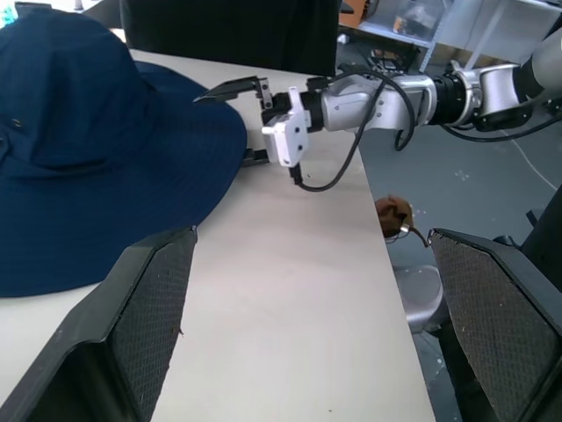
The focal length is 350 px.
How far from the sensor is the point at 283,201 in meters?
0.39

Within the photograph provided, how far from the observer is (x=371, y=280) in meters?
0.34

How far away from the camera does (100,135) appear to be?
1.104 ft

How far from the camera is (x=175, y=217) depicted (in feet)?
1.13

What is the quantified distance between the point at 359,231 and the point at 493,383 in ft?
1.03

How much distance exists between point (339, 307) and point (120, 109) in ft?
0.95

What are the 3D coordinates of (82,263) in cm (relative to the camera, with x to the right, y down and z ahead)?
(-16.9, 4.4, 29.5)

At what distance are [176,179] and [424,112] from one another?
28.2 cm

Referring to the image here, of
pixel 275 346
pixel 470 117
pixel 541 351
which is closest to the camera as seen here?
pixel 541 351

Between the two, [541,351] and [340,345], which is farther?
[340,345]

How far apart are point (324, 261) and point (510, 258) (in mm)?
274

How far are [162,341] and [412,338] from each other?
0.923 ft

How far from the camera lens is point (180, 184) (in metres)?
0.37

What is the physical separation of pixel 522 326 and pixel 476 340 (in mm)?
17

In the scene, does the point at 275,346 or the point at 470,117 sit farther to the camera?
the point at 470,117

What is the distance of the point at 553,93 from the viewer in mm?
354

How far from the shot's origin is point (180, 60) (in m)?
0.59

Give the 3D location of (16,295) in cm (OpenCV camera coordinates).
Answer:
(-20.8, 6.6, 27.1)

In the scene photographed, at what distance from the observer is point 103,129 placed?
337 millimetres

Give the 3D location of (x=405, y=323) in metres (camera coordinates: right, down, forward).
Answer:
(0.115, 0.101, 0.313)

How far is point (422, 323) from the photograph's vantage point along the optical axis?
18.78 inches

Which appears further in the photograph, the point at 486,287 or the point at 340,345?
the point at 340,345

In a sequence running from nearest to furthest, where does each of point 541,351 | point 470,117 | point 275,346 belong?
1. point 541,351
2. point 275,346
3. point 470,117
